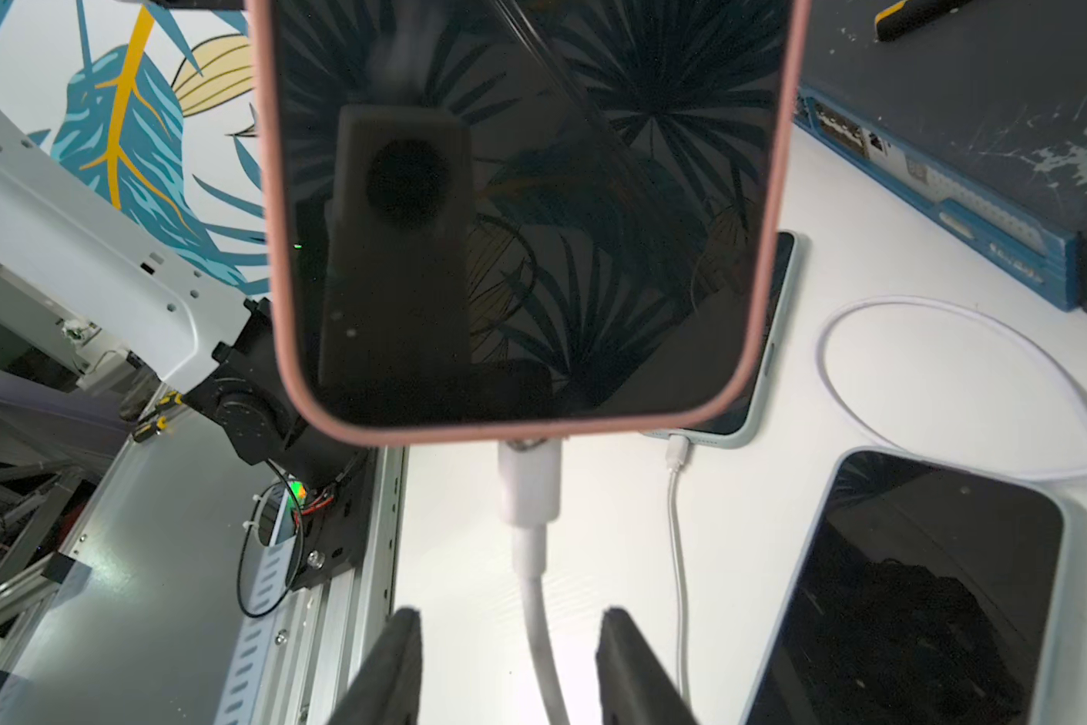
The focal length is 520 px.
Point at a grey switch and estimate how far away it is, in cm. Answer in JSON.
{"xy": [1060, 123], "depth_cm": 23.7}
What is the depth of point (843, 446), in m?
0.247
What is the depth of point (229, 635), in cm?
40.7
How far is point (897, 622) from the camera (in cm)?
18.9
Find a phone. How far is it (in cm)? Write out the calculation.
Location: (525, 146)
Edge pixels: (263, 166), (786, 166)
Size in the image = 786 - 263 = 523 px
Physical size ≈ 7.0 cm
Distance = focal length × physical size / size in the image = 520 × 7.0 / 523 = 7.0 cm
